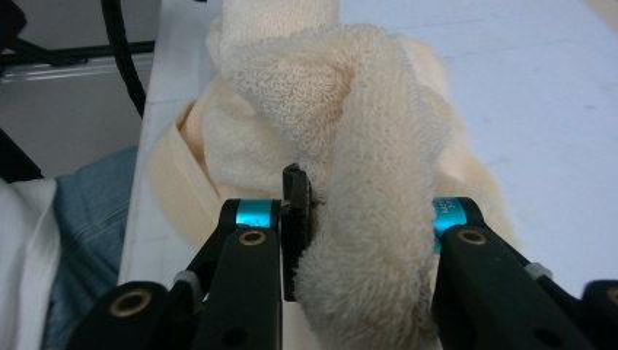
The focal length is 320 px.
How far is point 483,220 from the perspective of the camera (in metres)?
0.081

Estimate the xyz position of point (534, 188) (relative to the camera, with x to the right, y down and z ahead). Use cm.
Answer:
(17.9, 1.1, 25.0)

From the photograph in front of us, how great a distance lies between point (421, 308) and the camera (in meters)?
0.074

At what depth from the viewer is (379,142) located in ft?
0.276

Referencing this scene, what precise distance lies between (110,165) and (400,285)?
378mm

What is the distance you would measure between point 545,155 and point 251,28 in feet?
0.847

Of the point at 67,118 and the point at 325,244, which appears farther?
the point at 67,118

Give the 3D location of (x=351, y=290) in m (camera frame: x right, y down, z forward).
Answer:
(0.010, 0.028, 0.076)

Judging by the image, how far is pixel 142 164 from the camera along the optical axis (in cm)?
26.6

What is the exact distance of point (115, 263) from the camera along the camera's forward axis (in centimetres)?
31.5

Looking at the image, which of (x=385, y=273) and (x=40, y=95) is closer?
(x=385, y=273)

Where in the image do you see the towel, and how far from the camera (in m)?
(365, 219), 0.080 m

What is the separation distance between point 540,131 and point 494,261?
28.2 centimetres

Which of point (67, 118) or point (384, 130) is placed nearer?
point (384, 130)

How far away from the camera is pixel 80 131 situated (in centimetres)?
106.5

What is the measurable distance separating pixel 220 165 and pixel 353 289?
0.130 meters

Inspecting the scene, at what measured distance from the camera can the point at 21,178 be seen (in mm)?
419

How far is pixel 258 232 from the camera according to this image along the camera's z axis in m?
0.074
